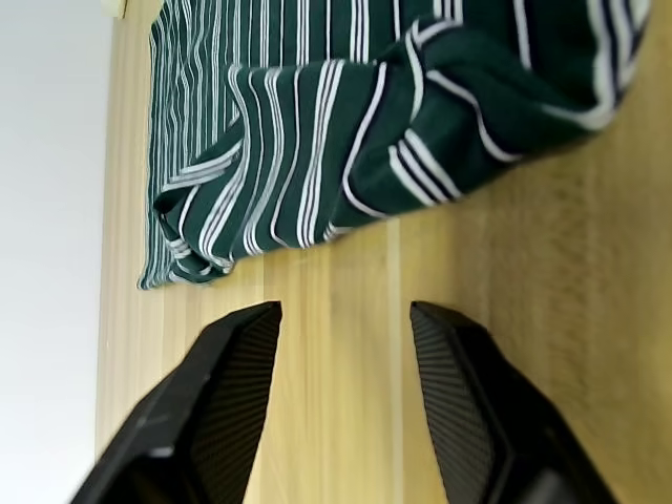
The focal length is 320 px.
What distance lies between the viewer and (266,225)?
0.476 feet

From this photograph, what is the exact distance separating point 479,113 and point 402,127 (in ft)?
0.087

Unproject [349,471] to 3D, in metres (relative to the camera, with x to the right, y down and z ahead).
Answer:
(0.003, 0.080, 0.127)

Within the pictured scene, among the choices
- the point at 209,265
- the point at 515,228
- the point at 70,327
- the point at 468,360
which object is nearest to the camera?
the point at 468,360

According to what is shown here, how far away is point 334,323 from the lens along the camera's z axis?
0.134m

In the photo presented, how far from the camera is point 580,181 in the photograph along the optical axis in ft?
0.246

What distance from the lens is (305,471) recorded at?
0.480 feet

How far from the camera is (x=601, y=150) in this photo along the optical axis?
72 mm

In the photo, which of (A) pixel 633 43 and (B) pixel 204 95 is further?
(B) pixel 204 95

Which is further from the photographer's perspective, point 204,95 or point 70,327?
point 70,327

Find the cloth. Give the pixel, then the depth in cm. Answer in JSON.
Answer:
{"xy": [348, 126], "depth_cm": 11.2}

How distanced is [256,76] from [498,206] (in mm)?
125

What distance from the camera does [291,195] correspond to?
0.442 feet

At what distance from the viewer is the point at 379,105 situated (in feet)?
0.348

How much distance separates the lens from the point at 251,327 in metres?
0.077

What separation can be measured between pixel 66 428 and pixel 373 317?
0.740 meters

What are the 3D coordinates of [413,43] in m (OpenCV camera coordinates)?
(0.022, -0.068, 0.095)

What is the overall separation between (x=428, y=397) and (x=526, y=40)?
0.298 feet
